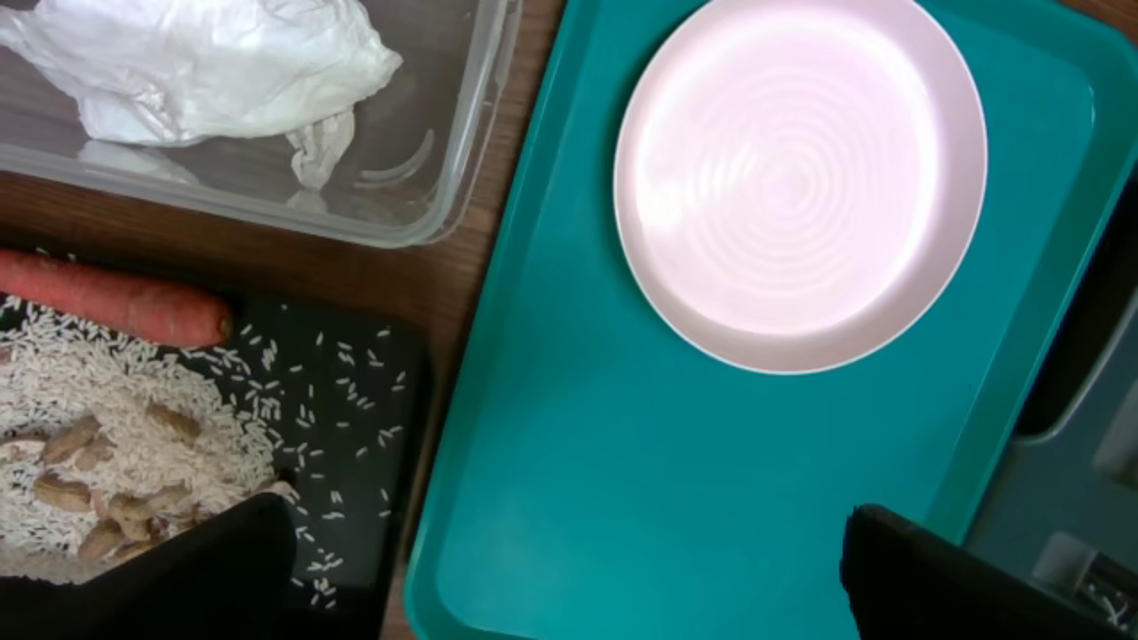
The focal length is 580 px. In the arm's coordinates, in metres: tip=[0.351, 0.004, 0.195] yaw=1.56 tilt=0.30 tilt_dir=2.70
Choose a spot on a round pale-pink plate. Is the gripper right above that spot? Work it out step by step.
Round pale-pink plate: at (804, 144)
Going straight down, the gripper lands at: (516, 317)
Error right in the picture ≈ 0.142 m
Error up in the picture ≈ 0.087 m
Picture right, in the arm's axes = (cos(yaw), sin(yaw)) = (cos(1.56), sin(1.56)) = (0.011, 1.000)
Picture up, in the arm's axes = (-sin(yaw), cos(yaw)) = (-1.000, 0.011)
Move = error right × picture right + error up × picture up = 0.142 × (0.011, 1.000) + 0.087 × (-1.000, 0.011) = (-0.085, 0.143) m
New position = tip + move = (0.351, 0.004) + (-0.085, 0.143) = (0.266, 0.147) m
Length of the move = √((-0.085)² + 0.143²) = 0.166 m
Lined up (within 0.02 m)? 0.166 ≥ 0.02, so no
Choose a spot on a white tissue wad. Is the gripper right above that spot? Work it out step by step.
White tissue wad: at (184, 72)
Going straight down, the gripper lands at: (516, 317)
Error right in the picture ≈ -0.128 m
Error up in the picture ≈ 0.103 m
Picture right, in the arm's axes = (cos(yaw), sin(yaw)) = (cos(1.56), sin(1.56)) = (0.011, 1.000)
Picture up, in the arm's axes = (-sin(yaw), cos(yaw)) = (-1.000, 0.011)
Move = error right × picture right + error up × picture up = -0.128 × (0.011, 1.000) + 0.103 × (-1.000, 0.011) = (-0.104, -0.127) m
New position = tip + move = (0.351, 0.004) + (-0.104, -0.127) = (0.247, -0.123) m
Length of the move = √((-0.104)² + (-0.127)²) = 0.164 m
Lined up (within 0.02 m)? 0.164 ≥ 0.02, so no
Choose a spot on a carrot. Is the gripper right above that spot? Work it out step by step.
Carrot: at (155, 310)
Going straight down, the gripper lands at: (516, 317)
Error right in the picture ≈ -0.155 m
Error up in the picture ≈ 0.008 m
Picture right, in the arm's axes = (cos(yaw), sin(yaw)) = (cos(1.56), sin(1.56)) = (0.011, 1.000)
Picture up, in the arm's axes = (-sin(yaw), cos(yaw)) = (-1.000, 0.011)
Move = error right × picture right + error up × picture up = -0.155 × (0.011, 1.000) + 0.008 × (-1.000, 0.011) = (-0.010, -0.155) m
New position = tip + move = (0.351, 0.004) + (-0.010, -0.155) = (0.341, -0.151) m
Length of the move = √((-0.010)² + (-0.155)²) = 0.155 m
Lined up (within 0.02 m)? 0.155 ≥ 0.02, so no
